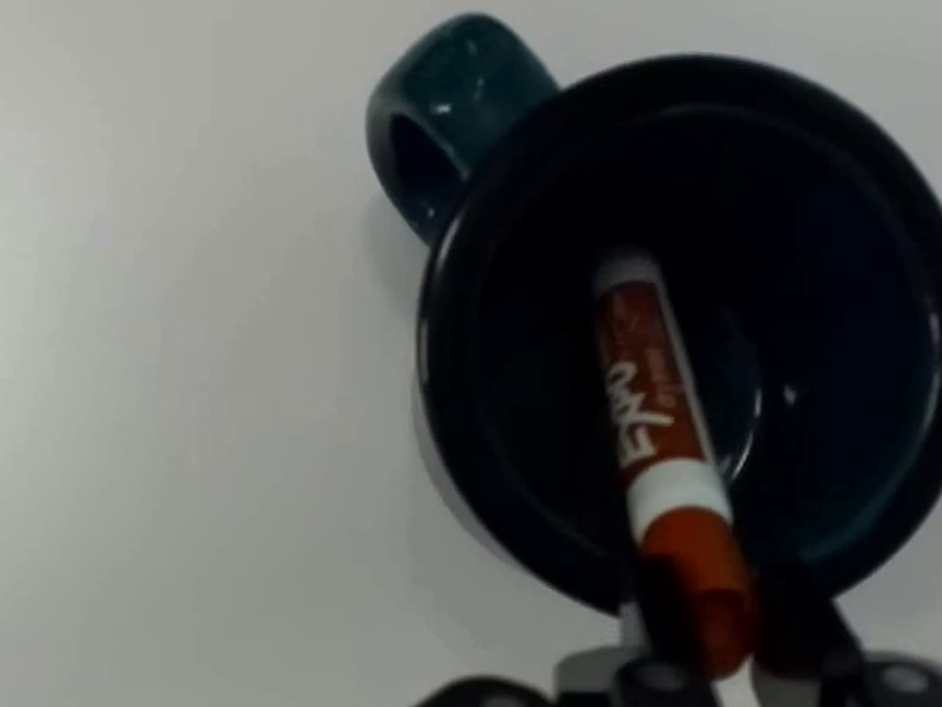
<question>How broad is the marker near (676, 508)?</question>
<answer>2 centimetres</answer>
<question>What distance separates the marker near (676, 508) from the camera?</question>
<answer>19 centimetres</answer>
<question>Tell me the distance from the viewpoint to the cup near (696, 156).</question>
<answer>22 centimetres</answer>
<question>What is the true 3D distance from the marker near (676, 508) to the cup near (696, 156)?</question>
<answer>7 centimetres</answer>
